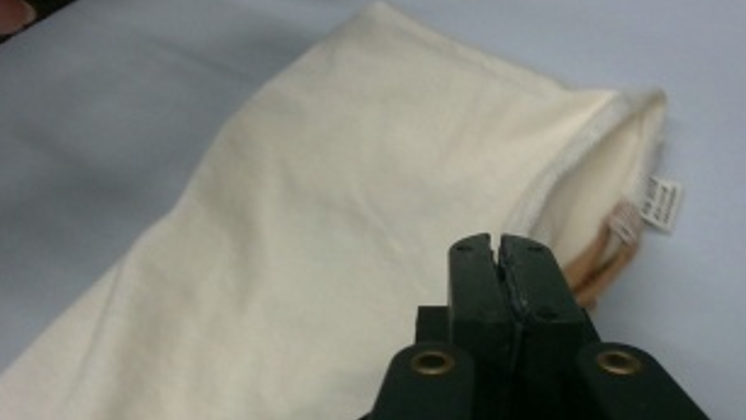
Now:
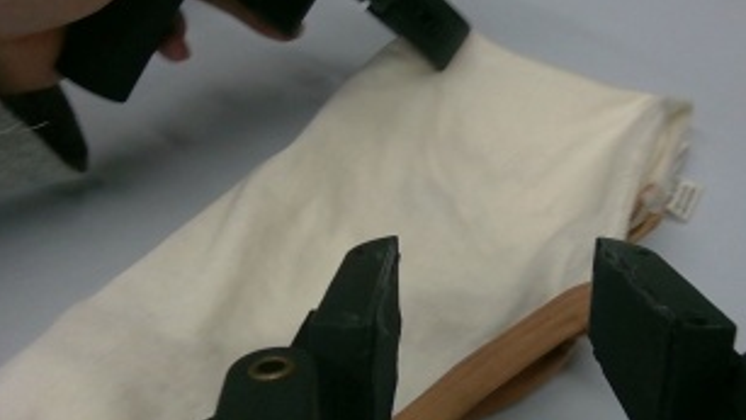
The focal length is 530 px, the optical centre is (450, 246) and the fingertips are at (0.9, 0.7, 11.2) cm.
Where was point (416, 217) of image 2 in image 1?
[338, 268]
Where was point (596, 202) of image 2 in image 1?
[559, 223]
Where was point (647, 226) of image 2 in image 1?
[622, 259]
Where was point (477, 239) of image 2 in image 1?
[414, 283]
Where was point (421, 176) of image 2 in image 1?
[341, 208]
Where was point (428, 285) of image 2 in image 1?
[359, 365]
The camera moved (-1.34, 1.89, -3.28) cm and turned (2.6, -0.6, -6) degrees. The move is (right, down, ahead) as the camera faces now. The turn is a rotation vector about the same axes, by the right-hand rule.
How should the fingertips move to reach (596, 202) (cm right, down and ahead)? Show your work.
Match in image 1: (559, 223)
Lens distortion: small
With the camera's turn undone = (559, 223) rotated by (-2.6, 0.6, 6) degrees = (565, 259)
Disparity in y = 259 - 202 = 57 px
Pixels from centre = 259 - 246 = 13 px
Depth = (focal length * move down - pixels from centre * move ahead) / disparity = (530 * 1.89 - 13 * (-3.28)) / 57 = (1001.7 - (-42.64)) / 57 = 1044.34 / 57 = 18.3 cm
Right of the camera = (x - centre x) * depth / focal length = (596 - 450) * 18.3 / 530 = 5.0 cm
Down from the camera = (y - centre y) * depth / focal length = (202 - 246) * 18.3 / 530 = -1.5 cm
From the fingertips = (right, down, depth) - fingertips = (5.0, -1.5, 18.3) - (0.9, 0.7, 11.2) = (4.1, -2.2, 7.1) cm
Between the fingers? no
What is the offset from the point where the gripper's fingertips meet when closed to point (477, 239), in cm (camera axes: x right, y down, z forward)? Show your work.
Match in image 1: (414, 283)
Lens distortion: small
With the camera's turn undone = (414, 283) rotated by (-2.6, 0.6, 6) degrees = (414, 303)
Disparity in y = 303 - 239 = 64 px
Pixels from centre = 303 - 246 = 57 px
Depth = (focal length * move down - pixels from centre * move ahead) / disparity = (530 * 1.89 - 57 * (-3.28)) / 64 = (1001.7 - (-186.96)) / 64 = 1188.66 / 64 = 18.6 cm
Right of the camera = (x - centre x) * depth / focal length = (477 - 450) * 18.6 / 530 = 0.9 cm
Down from the camera = (y - centre y) * depth / focal length = (239 - 246) * 18.6 / 530 = -0.2 cm
From the fingertips = (right, down, depth) - fingertips = (0.9, -0.2, 18.6) - (0.9, 0.7, 11.2) = (0.0, -0.9, 7.4) cm
Between the fingers? no
